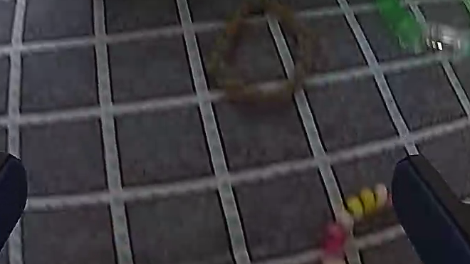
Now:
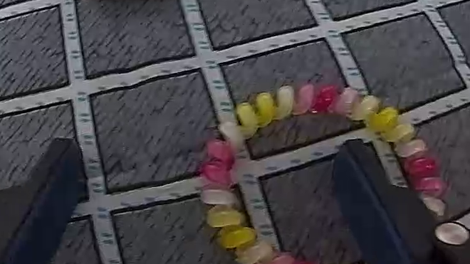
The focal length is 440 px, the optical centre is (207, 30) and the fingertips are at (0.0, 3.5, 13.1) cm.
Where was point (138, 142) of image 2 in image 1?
[274, 223]
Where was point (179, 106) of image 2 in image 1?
[303, 196]
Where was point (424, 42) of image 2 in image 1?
out of view
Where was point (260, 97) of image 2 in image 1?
[362, 191]
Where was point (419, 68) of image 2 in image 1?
[467, 170]
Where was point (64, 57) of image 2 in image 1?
[207, 151]
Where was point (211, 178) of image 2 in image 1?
[329, 250]
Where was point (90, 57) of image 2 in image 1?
[230, 154]
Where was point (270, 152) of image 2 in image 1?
[367, 232]
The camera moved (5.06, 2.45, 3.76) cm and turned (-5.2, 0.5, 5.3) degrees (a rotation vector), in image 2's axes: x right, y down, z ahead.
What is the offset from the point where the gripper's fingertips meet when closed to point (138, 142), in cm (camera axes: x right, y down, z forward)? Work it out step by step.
Same point in image 1: (274, 223)
Lens distortion: noticeable, but triangulation still works here
Without the rotation = (274, 223) rotated by (5.2, -0.5, -5.3) degrees = (283, 170)
Disparity in x = 283 - 138 = 145 px
Pixels from centre = 283 - 207 = 76 px
Depth = (focal length * move right - pixels from centre * move ahead) / disparity = (440 * 5.06 - 76 * 3.76) / 145 = (2226.4 - 285.76) / 145 = 1940.64 / 145 = 13.4 cm
Right of the camera = (x - centre x) * depth / focal length = (138 - 207) * 13.4 / 440 = -2.1 cm
Down from the camera = (y - centre y) * depth / focal length = (142 - 30) * 13.4 / 440 = 3.4 cm
Offset = (right, down, depth) - fingertips = (-2.1, 3.4, 13.4) - (0.0, 3.5, 13.1) = (-2.1, -0.1, 0.3) cm
Between the fingers? maybe
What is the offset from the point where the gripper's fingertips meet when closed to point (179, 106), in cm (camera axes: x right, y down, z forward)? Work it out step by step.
Same point in image 1: (303, 196)
Lens distortion: too large to triangulate
Estimated depth: about 13.2 cm
Right of the camera = (x - centre x) * depth / focal length = (179 - 207) * 13.2 / 440 = -0.8 cm
Down from the camera = (y - centre y) * depth / focal length = (106 - 30) * 13.2 / 440 = 2.3 cm
Offset = (right, down, depth) - fingertips = (-0.8, 2.3, 13.2) - (0.0, 3.5, 13.1) = (-0.8, -1.2, 0.1) cm
Between the fingers? maybe
